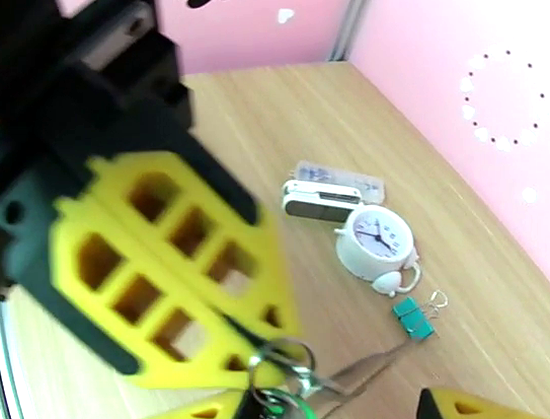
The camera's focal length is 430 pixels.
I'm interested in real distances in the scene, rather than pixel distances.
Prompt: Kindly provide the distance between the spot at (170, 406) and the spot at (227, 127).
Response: About 0.409 metres

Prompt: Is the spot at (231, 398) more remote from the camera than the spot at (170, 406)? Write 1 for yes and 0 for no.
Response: 0

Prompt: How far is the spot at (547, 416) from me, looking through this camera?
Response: About 0.399 metres

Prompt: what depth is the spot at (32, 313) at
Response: About 0.372 metres

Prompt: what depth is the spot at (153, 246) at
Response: About 0.086 metres

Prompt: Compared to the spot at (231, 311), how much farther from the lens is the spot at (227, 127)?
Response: About 0.538 metres

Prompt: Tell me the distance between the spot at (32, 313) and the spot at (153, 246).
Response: About 0.381 metres

